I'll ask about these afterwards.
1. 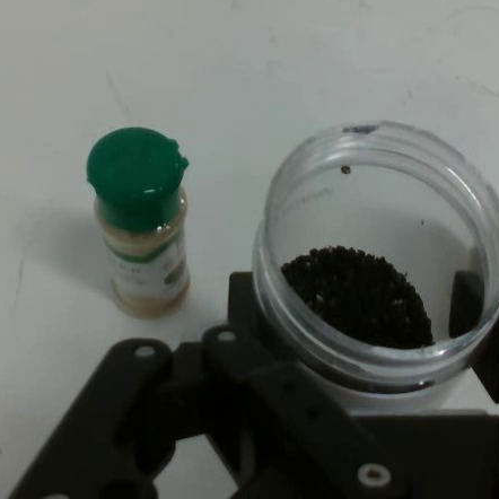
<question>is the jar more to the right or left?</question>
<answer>left</answer>
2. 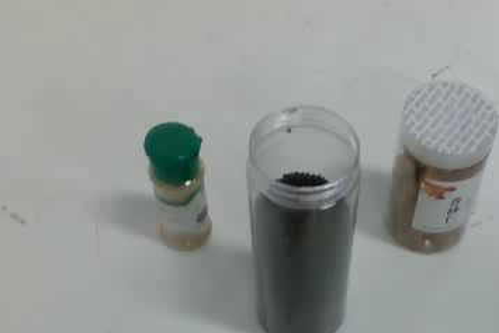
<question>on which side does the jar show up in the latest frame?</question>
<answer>right</answer>
